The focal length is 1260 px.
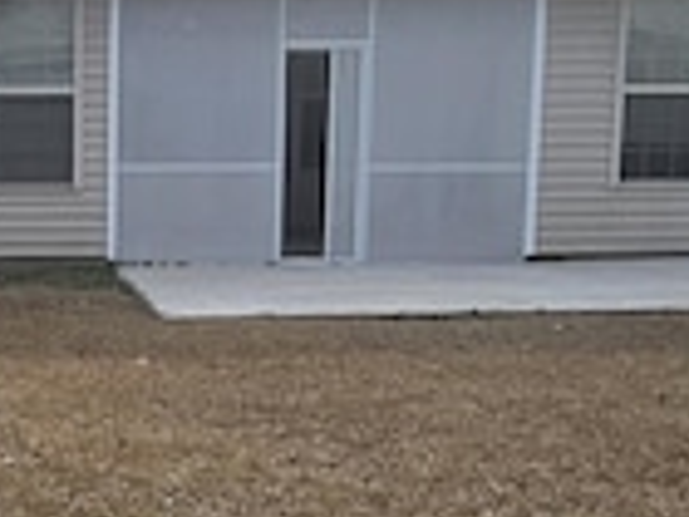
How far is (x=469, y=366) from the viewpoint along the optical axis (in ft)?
24.1

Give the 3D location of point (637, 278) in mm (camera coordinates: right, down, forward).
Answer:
(2186, 153, 11166)

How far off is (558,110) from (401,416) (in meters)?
6.27

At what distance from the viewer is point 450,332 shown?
845cm

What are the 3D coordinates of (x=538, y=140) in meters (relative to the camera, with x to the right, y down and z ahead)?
(1.54, -1.04, 11.85)

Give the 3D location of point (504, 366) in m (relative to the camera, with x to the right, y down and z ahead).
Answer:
(0.78, 0.59, 7.40)

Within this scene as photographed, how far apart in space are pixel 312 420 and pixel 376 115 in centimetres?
588

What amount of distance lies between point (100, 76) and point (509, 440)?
612 cm

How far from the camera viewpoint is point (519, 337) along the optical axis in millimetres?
8368

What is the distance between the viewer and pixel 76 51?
10.6 m

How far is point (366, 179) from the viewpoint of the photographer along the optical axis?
11550 mm

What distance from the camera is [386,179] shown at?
11.6m

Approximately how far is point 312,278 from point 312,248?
34.6 inches

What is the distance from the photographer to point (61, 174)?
10.8 metres

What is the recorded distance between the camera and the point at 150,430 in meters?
5.53

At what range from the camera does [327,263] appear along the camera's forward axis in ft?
37.7
